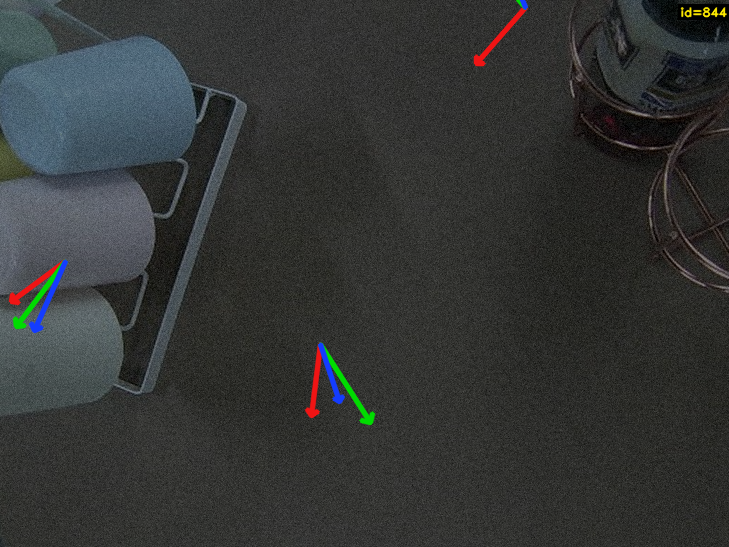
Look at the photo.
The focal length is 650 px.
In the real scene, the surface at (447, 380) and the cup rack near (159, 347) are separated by 21.5 centimeters, point to point.
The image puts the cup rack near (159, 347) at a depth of 48.7 centimeters.
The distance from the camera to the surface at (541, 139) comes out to 42.0 centimeters.
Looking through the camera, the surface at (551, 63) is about 42.2 centimeters away.
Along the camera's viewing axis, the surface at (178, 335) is 49.2 centimeters out.
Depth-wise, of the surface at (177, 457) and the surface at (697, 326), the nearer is the surface at (697, 326).
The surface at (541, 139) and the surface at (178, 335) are 29.5 centimeters apart.
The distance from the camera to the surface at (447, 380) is 42.6 centimeters.
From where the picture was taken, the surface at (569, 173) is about 41.3 centimeters away.
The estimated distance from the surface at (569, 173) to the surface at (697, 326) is 12.1 centimeters.
